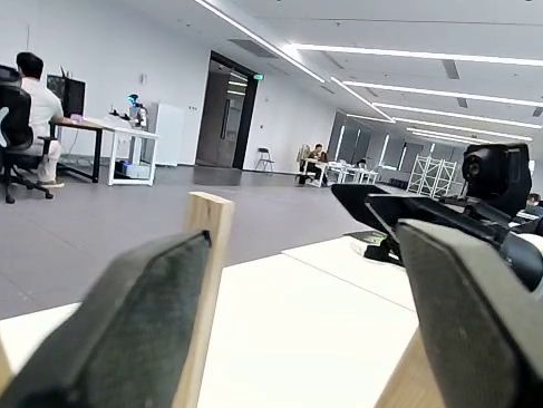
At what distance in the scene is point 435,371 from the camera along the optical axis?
0.073m

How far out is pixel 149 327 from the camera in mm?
65

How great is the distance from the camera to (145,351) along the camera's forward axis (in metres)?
0.064

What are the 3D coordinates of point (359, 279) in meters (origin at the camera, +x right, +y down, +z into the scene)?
(0.221, 0.189, 0.830)

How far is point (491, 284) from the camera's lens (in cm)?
5.9

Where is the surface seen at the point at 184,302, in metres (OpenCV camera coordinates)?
(-0.021, 0.024, 0.082)

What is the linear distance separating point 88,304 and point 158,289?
1.3 centimetres

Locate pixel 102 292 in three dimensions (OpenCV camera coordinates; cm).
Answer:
(-3.1, 1.6, 6.1)

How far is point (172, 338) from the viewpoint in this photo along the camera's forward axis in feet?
0.246

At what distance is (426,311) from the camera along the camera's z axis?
7.6 cm

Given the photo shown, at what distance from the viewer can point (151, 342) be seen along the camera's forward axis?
6.6 centimetres

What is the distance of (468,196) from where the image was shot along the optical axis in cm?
28.5

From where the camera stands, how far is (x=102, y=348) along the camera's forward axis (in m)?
0.053
